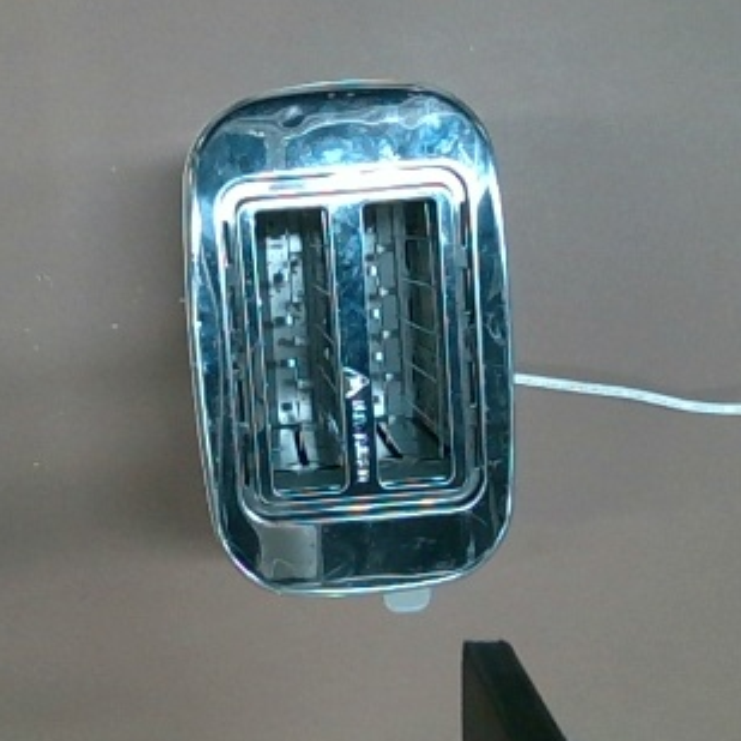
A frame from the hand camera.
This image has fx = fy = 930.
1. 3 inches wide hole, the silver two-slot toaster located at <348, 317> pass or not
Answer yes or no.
No
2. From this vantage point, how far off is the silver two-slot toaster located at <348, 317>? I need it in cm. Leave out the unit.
44.3
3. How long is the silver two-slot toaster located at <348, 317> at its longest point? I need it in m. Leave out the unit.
0.246
